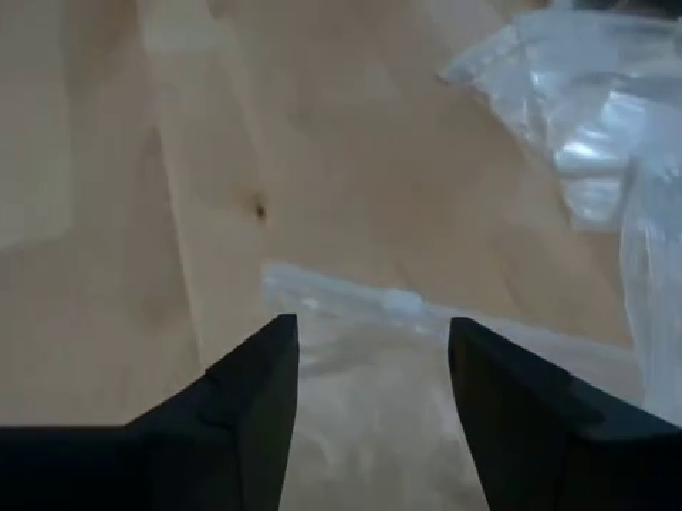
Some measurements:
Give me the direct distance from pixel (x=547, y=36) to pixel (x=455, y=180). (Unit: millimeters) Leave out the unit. 129
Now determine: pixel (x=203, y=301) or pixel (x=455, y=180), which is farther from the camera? pixel (x=455, y=180)
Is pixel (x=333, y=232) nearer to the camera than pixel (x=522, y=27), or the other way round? pixel (x=333, y=232)
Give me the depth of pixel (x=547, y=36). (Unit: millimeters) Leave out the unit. 279
